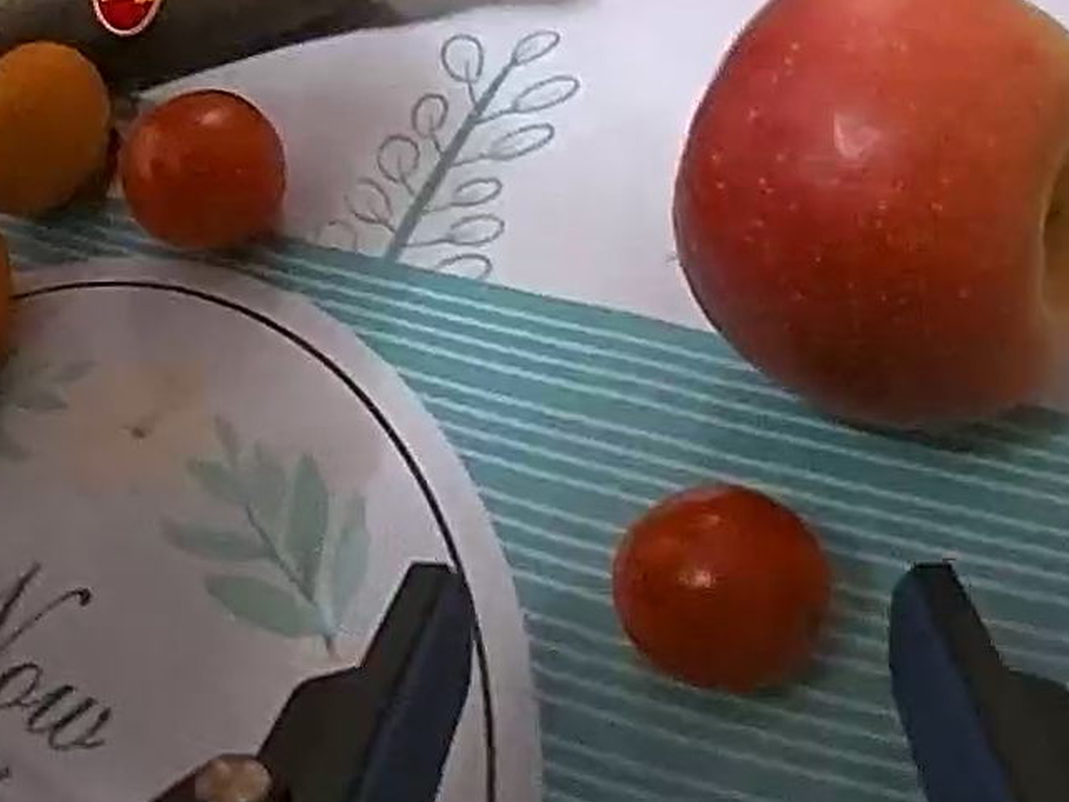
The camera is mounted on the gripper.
Confirm or deny: the small cherry tomato at (717, 576) is wider than 2 inches.
A) Yes B) No
B

How far is the small cherry tomato at (717, 576) from where the picture was taken?
A) 10 inches B) 5 inches C) 2 inches
B

What's the distance to the red apple at (911, 185) from the camera position?
A) 3 inches B) 5 inches C) 6 inches
B

